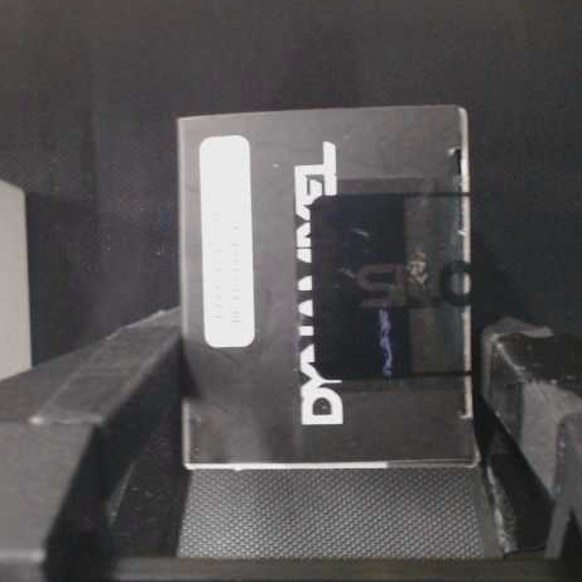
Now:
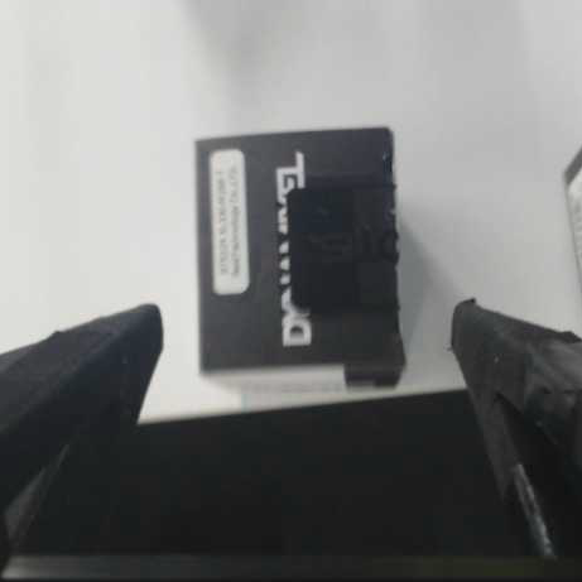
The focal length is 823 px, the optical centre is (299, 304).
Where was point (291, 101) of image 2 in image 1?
out of view
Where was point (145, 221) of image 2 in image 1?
out of view
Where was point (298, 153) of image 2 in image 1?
moved
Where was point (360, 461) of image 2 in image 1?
out of view
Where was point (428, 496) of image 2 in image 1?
out of view
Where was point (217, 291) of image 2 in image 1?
moved
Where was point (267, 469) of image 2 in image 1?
out of view
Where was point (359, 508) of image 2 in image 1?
out of view
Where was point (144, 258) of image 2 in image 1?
out of view
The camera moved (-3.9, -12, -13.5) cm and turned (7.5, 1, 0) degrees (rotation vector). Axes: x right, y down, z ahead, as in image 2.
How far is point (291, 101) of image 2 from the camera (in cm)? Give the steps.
Same point in image 1: out of view, so can't triangulate
Depth by eye ≈ 25.5 cm
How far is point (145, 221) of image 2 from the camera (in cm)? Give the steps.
Same point in image 1: out of view, so can't triangulate
Depth by eye ≈ 25.5 cm
